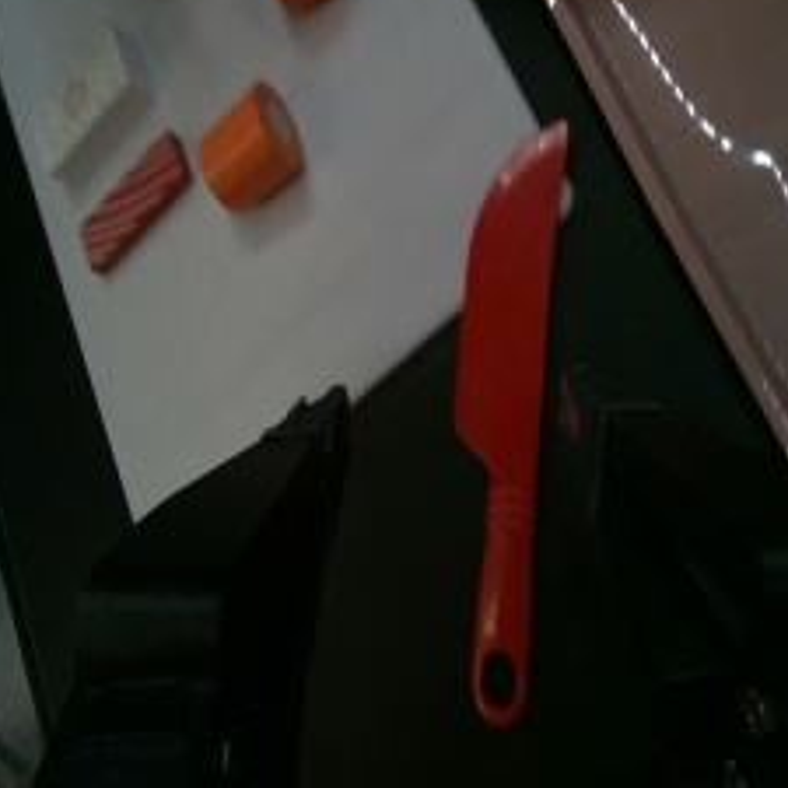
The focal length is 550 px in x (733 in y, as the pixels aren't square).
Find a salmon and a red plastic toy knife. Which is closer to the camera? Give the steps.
Salmon: pixel (134, 201), depth ≈ 32.0 cm
Red plastic toy knife: pixel (509, 383), depth ≈ 24.7 cm
Depths: 24.7 < 32.0
Closer: red plastic toy knife
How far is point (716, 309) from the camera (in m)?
0.218
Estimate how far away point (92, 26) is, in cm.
36.1
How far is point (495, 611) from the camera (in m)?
0.238
